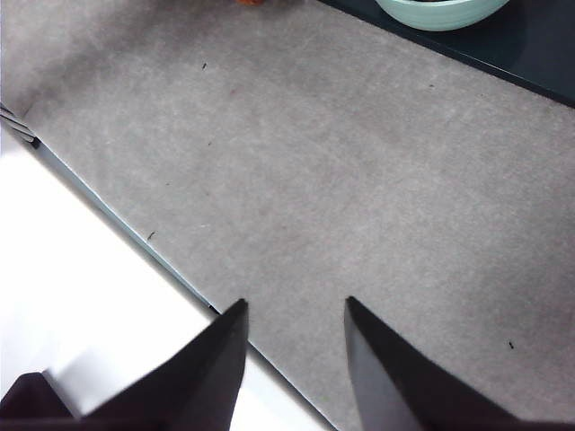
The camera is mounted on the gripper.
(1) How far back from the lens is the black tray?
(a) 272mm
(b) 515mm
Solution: (a)
